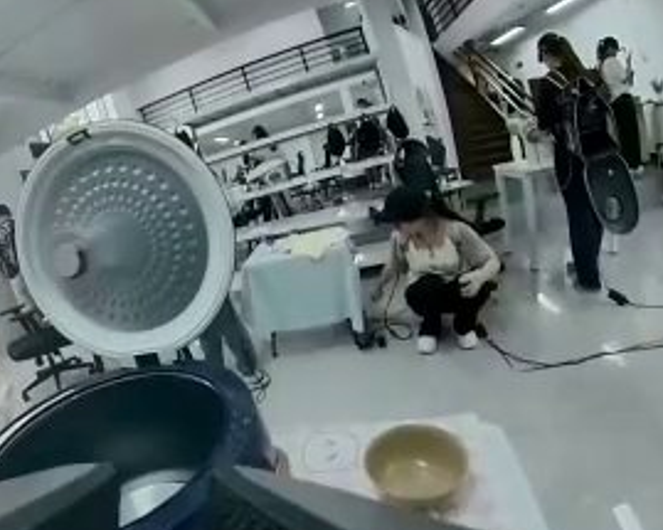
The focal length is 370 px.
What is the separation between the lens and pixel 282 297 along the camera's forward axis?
7.567 feet

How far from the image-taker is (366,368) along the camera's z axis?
85.22 inches

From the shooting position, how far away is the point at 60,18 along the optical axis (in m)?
2.10

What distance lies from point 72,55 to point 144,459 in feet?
13.01

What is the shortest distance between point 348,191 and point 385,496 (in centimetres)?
361.0

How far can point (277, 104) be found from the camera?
141.09 inches

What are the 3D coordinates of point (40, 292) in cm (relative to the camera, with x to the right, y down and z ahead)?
(-34.0, 3.1, 34.9)

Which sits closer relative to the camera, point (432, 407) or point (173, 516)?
point (173, 516)

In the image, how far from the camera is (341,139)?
326.9 cm

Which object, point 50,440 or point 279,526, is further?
point 50,440

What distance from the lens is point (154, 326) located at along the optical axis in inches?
15.03

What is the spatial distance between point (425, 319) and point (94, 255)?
2.14 metres

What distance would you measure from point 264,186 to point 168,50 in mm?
1834

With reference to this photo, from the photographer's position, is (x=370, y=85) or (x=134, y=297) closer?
(x=134, y=297)

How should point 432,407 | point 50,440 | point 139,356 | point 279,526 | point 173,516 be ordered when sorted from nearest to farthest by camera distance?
1. point 279,526
2. point 173,516
3. point 50,440
4. point 139,356
5. point 432,407

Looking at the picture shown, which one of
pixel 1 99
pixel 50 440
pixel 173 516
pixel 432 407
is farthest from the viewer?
pixel 1 99

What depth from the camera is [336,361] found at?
227.8 cm

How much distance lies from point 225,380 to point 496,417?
1650 millimetres

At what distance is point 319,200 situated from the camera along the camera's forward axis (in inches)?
155.42

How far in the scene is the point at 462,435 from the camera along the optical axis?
512mm

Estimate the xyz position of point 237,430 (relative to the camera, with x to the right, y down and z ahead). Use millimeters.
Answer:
(-63, 124, 259)

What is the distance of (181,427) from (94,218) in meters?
0.25

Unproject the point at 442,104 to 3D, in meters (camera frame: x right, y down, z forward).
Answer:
(1.542, -2.055, 5.048)
